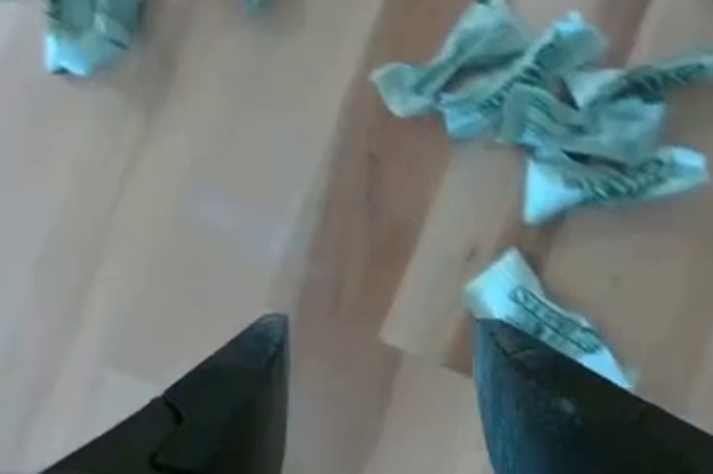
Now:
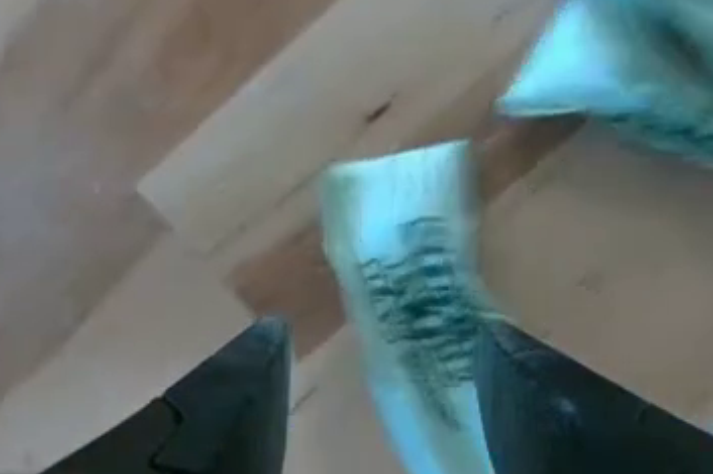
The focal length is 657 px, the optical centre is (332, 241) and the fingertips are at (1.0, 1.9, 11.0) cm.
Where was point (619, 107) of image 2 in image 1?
[578, 198]
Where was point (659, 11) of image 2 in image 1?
[571, 148]
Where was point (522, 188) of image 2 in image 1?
[556, 254]
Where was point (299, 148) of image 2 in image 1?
[445, 286]
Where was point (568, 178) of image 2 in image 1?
[575, 240]
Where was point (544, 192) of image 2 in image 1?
[568, 251]
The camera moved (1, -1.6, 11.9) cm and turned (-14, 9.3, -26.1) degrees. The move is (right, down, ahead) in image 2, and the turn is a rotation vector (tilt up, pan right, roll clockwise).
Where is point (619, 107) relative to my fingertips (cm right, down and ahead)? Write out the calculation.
In image 1: (578, 198)
Lens distortion: small
Without the rotation = (578, 198) rotated by (14, -9.3, 26.1) degrees = (500, 132)
Parallax in x = 500 - 619 = -119 px
Pixels from centre = 500 - 332 = 168 px
Depth = (focal length * move right - pixels from centre * move ahead) / parallax = (657 * 1 - 168 * 11.9) / (-119) = (657 - 1999.2) / (-119) = -1342.2 / (-119) = 11.3 cm
Right of the camera = (x - centre x) * depth / focal length = (619 - 332) * 11.3 / 657 = 4.9 cm
Down from the camera = (y - centre y) * depth / focal length = (107 - 241) * 11.3 / 657 = -2.3 cm
Offset = (right, down, depth) - fingertips = (4.9, -2.3, 11.3) - (1.0, 1.9, 11.0) = (3.9, -4.2, 0.3) cm
Between the fingers? no
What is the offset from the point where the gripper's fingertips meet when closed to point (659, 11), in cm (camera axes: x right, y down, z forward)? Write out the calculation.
In image 1: (571, 148)
Lens distortion: small
Without the rotation = (571, 148) rotated by (14, -9.3, 26.1) degrees = (519, 84)
Parallax in x = 519 - 659 = -140 px
Pixels from centre = 519 - 332 = 187 px
Depth = (focal length * move right - pixels from centre * move ahead) / parallax = (657 * 1 - 187 * 11.9) / (-140) = (657 - 2225.3) / (-140) = -1568.3 / (-140) = 11.2 cm
Right of the camera = (x - centre x) * depth / focal length = (659 - 332) * 11.2 / 657 = 5.6 cm
Down from the camera = (y - centre y) * depth / focal length = (11 - 241) * 11.2 / 657 = -3.9 cm
Offset = (right, down, depth) - fingertips = (5.6, -3.9, 11.2) - (1.0, 1.9, 11.0) = (4.6, -5.8, 0.2) cm
Between the fingers? no
